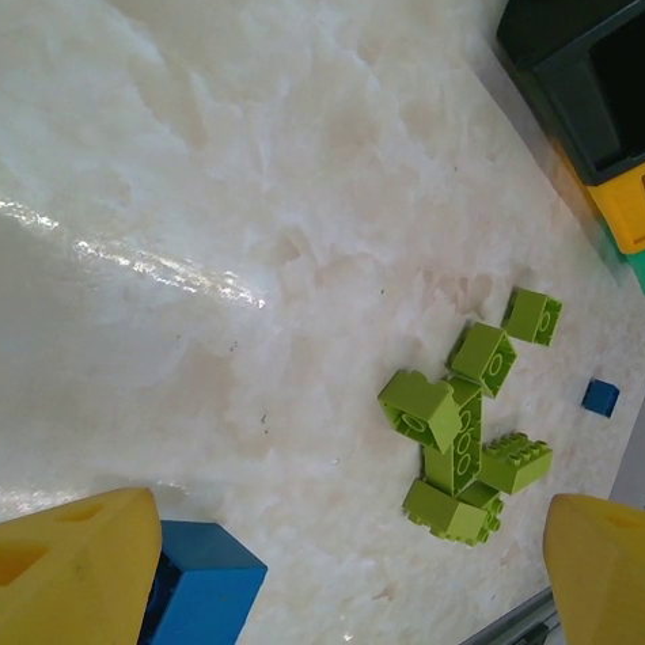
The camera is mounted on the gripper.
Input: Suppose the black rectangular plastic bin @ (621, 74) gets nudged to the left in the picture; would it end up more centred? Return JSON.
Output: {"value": "yes"}
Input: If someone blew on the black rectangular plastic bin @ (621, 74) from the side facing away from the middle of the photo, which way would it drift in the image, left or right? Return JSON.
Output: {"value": "left"}
